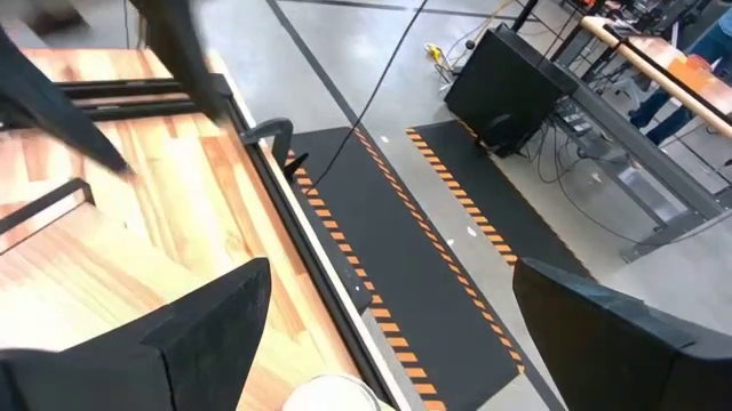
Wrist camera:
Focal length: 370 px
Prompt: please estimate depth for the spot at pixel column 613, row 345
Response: approximately 7.1 cm

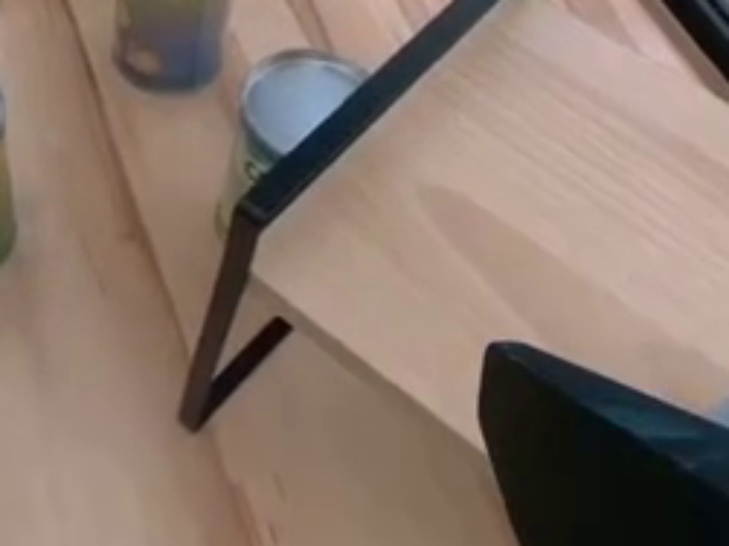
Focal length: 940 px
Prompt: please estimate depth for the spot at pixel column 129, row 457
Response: approximately 42.1 cm

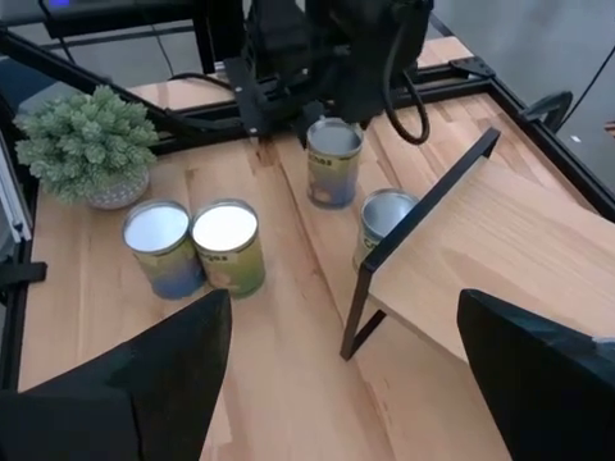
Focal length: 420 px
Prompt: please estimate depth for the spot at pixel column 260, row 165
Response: approximately 60.4 cm

